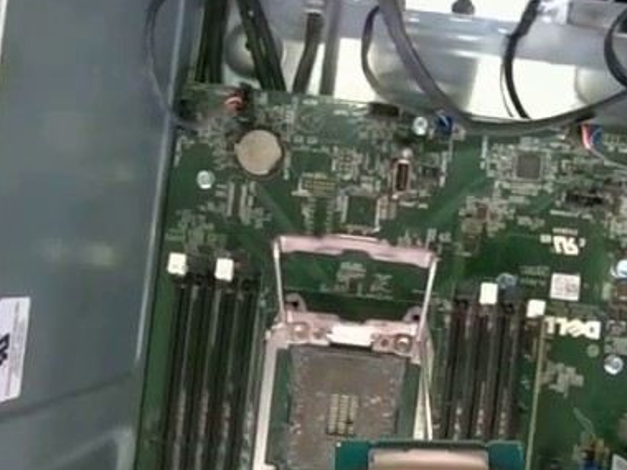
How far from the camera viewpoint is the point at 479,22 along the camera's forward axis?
22.6 cm

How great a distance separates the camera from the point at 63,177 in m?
0.215

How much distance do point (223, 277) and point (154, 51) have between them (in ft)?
0.317

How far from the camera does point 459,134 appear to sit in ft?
0.981

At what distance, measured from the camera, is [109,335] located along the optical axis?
0.265m

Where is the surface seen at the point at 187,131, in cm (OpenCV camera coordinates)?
(-5.7, -4.7, 31.1)

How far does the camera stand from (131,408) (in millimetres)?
293

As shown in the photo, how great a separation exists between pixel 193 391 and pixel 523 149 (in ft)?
0.610

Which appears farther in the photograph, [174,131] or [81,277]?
[174,131]

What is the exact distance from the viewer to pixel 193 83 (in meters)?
0.314

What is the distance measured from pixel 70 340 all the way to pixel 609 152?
239mm

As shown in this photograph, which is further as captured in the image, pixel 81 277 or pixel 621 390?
pixel 621 390

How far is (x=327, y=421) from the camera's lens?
11.44 inches

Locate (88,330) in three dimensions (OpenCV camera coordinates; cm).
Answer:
(-8.1, 3.5, 24.6)

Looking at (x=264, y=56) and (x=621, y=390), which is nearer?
(x=621, y=390)

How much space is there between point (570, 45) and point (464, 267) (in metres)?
0.121

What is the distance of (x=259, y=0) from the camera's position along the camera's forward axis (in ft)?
1.087
